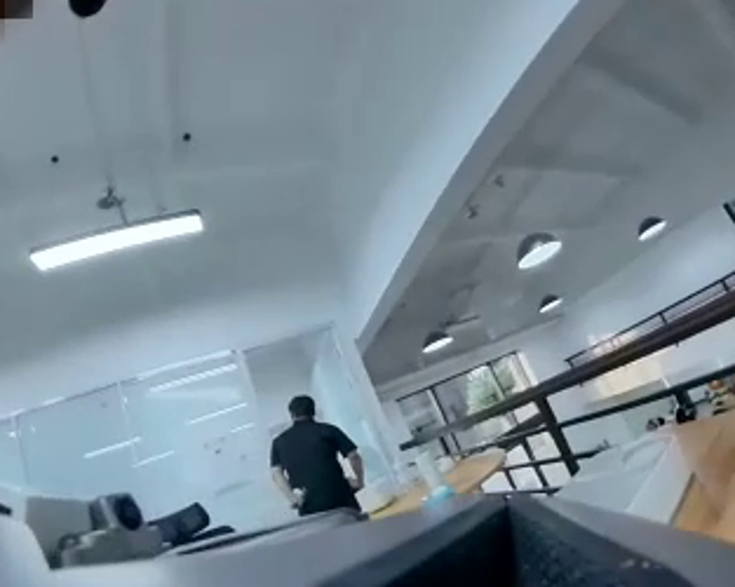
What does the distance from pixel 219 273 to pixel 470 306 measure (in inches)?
157.71

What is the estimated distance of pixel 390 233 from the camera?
8.612 feet

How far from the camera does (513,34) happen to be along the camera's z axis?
1.26 metres

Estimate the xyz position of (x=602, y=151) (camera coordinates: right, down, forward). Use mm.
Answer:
(3212, -2187, 4179)

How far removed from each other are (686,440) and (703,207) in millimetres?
6427

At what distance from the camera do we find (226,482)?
2.87 meters

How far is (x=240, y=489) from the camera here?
285.7cm

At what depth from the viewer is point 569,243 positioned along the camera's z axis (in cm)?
601.4

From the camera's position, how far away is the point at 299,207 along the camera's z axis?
3841mm

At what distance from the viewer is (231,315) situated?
3546mm

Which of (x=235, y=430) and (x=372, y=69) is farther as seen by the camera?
(x=235, y=430)

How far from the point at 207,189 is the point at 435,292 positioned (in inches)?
143.54

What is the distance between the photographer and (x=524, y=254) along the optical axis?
3410 mm

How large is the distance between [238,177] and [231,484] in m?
2.61

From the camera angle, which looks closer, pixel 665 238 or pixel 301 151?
pixel 301 151

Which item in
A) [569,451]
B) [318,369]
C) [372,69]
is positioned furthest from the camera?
[318,369]

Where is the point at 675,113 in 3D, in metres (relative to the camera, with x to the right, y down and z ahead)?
(4.169, -2.837, 3.559)

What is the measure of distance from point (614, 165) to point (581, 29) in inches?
185.15

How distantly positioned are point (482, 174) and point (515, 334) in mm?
5256

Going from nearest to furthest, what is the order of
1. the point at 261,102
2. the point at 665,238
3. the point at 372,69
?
the point at 372,69, the point at 261,102, the point at 665,238

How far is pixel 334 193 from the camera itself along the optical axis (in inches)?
144.64

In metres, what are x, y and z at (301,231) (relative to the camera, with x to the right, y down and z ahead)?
(-0.735, -0.681, 4.106)
